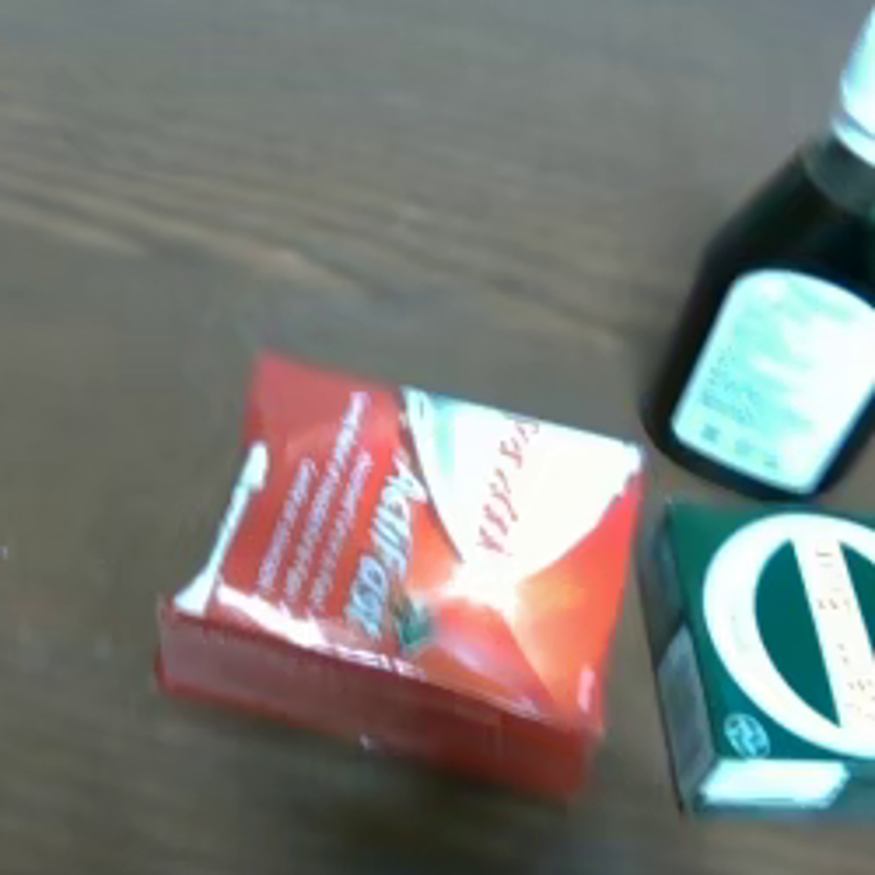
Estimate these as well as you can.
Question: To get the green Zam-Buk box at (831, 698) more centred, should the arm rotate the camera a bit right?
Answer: yes

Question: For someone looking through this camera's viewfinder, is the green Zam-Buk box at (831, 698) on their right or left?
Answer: right

